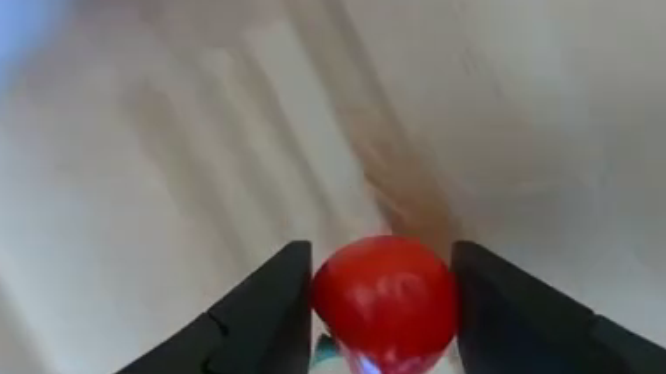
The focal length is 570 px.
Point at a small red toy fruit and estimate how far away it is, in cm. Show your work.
Location: (385, 311)
Edge pixels: (353, 242), (430, 367)
Span in the image = sqrt((430 - 353)^2 + (367 - 242)^2) = 147 px
Real span: about 2.4 cm
Depth = focal length * real span / span in the image = 570 * 2.4 / 147 = 9.3 cm
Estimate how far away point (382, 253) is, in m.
0.10
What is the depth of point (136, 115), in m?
0.12
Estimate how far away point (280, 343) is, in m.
0.07
